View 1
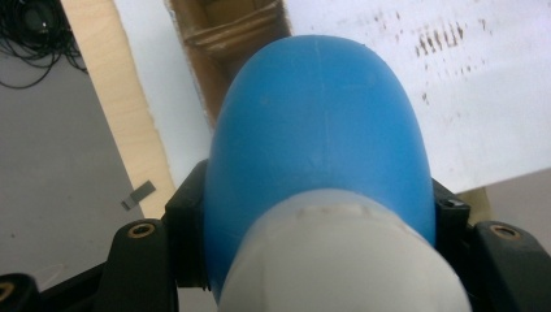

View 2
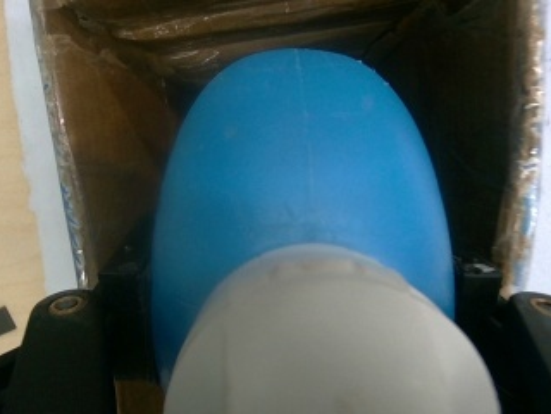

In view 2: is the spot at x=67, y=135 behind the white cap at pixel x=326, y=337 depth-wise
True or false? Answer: True.
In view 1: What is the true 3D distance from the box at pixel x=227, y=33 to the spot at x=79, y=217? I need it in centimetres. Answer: Best guess: 128.0 centimetres.
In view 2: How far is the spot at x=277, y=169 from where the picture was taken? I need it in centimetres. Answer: It's 8.2 centimetres away.
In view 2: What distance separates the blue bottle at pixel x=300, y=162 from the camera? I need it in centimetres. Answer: Its depth is about 8.3 centimetres.
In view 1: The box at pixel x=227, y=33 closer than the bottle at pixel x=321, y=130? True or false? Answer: False.
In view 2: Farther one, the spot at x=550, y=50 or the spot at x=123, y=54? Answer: The spot at x=550, y=50 is more distant.
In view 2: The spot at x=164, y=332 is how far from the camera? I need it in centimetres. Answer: Depth: 8.3 centimetres.
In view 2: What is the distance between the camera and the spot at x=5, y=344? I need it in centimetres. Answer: Close to 29.0 centimetres.
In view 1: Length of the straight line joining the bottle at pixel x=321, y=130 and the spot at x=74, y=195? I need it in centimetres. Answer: It's about 143.0 centimetres.
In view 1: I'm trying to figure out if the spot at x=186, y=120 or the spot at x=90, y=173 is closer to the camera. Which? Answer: That's the spot at x=186, y=120.
